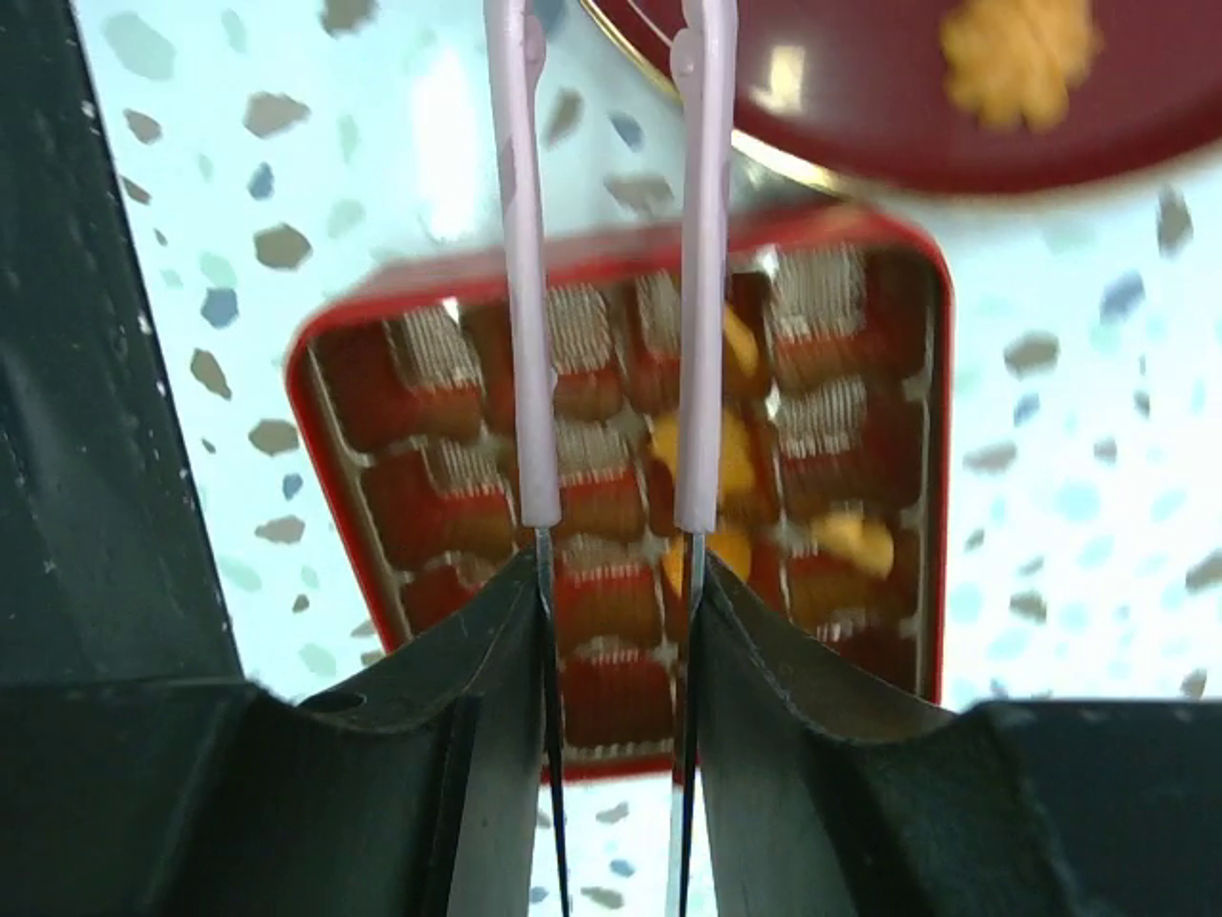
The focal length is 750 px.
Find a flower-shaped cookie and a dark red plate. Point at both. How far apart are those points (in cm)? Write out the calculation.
Flower-shaped cookie: at (1016, 52), depth ≈ 20.8 cm
Dark red plate: at (842, 94), depth ≈ 22.2 cm
Gap across the image ≈ 4.5 cm
Depth gap = 22.2 − 20.8 = 1.4 cm
Straight-line distance = √(gap across the image² + depth gap²) = √(4.5² + 1.4²) = 4.7 cm
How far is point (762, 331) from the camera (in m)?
0.215
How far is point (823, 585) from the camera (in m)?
0.258
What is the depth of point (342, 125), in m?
0.231
